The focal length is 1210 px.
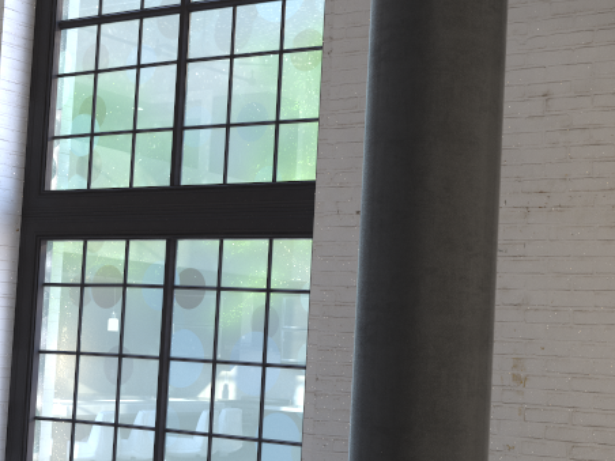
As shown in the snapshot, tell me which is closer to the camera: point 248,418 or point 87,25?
point 248,418

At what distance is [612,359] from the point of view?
17.4ft

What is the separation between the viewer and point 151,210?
7.32 m

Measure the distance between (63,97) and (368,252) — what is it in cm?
402

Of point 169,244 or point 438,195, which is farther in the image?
point 169,244

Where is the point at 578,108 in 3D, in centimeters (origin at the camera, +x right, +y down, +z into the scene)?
(126, -57, 555)

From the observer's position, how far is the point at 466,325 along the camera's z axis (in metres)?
4.33

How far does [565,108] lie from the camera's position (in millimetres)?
5586

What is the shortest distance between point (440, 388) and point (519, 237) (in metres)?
1.56

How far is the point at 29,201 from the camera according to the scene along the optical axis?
7.92m

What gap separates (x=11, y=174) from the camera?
25.9ft

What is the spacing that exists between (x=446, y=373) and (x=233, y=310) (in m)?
2.83

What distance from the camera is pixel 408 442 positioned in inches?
168

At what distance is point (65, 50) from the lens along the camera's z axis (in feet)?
26.1

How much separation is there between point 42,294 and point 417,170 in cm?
410

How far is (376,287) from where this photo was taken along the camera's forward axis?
4402 millimetres

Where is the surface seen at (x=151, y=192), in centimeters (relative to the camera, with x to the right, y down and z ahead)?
(-93, -23, 733)

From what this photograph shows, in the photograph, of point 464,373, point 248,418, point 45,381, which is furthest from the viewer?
point 45,381

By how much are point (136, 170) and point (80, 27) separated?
1.10 meters

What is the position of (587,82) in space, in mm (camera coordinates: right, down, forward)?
(1292, -685, 5537)

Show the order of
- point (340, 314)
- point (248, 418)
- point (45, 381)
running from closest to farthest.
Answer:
point (340, 314)
point (248, 418)
point (45, 381)

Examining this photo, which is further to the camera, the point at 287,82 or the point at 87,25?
the point at 87,25

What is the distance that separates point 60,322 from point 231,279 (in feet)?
4.54
